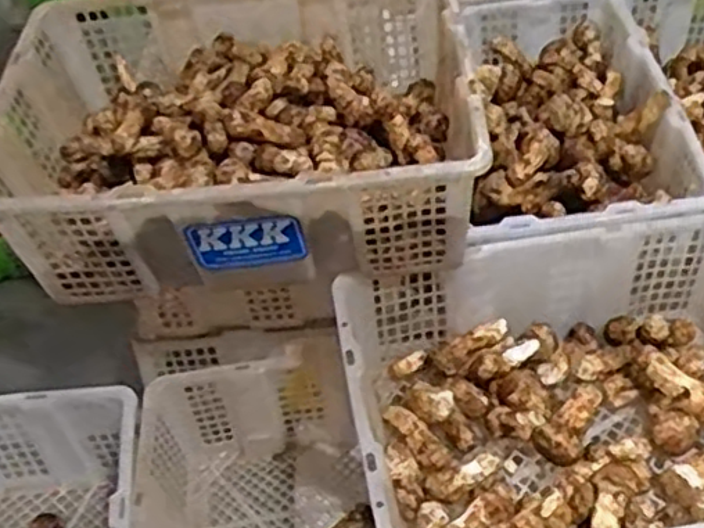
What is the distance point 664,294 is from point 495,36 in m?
0.508

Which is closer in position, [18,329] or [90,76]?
[90,76]

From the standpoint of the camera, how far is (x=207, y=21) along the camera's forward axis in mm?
1022

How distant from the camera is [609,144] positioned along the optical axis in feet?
3.319

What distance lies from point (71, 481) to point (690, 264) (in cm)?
84.0

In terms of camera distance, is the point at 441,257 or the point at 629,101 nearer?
the point at 441,257

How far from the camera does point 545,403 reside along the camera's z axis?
88.7 centimetres

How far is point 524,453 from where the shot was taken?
0.876 m

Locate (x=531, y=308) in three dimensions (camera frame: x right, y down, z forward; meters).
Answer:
(0.213, 0.053, 0.952)

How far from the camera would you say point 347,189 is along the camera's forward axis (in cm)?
75.4

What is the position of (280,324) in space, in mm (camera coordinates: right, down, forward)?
(-89, 78, 1046)

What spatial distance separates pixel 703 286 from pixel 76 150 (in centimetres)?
75.4

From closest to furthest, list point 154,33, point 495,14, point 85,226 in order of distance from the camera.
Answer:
point 85,226 → point 154,33 → point 495,14

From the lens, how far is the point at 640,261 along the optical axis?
0.934 metres

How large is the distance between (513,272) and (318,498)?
40.3 cm

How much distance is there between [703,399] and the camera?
2.721 ft

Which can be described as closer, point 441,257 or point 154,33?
point 441,257

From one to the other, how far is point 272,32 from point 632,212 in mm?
500

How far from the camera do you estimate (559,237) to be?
35.07 inches

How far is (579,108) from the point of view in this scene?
42.80 inches

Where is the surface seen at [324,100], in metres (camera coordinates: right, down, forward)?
(-0.029, -0.182, 0.922)

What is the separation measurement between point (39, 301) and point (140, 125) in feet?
2.158

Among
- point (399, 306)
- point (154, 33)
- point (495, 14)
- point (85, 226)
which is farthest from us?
point (495, 14)
